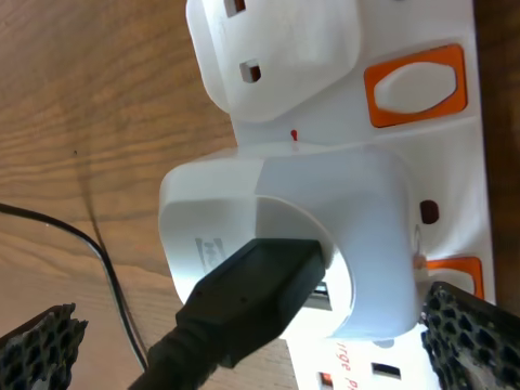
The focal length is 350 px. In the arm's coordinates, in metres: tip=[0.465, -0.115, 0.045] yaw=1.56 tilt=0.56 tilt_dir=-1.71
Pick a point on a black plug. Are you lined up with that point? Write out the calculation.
Black plug: pixel (247, 298)
Spot straight below the gripper: (311, 238)
Gap right in the image ≈ 0.019 m, ignoring height (the point only appears left of the landing spot because of the viewpoint)
Gap up in the image ≈ 0.032 m, ignoring height (the point only appears below the landing spot because of the viewpoint)
Image right, in the arm's axes = (cos(yaw), sin(yaw)) = (cos(1.56), sin(1.56)) = (0.011, 1.000)
Image up, in the arm's axes = (-sin(yaw), cos(yaw)) = (-1.000, 0.011)
Move = gap right · image right + gap up · image up = 0.019 · (0.011, 1.000) + 0.032 · (-1.000, 0.011) = (-0.032, 0.019) m
Target = tip + move = (0.465, -0.115) + (-0.032, 0.019) = (0.433, -0.096) m
Length of the move = √((-0.032)² + 0.019²) = 0.037 m
Lined up (within 0.02 m)? 0.037 ≥ 0.02, so no
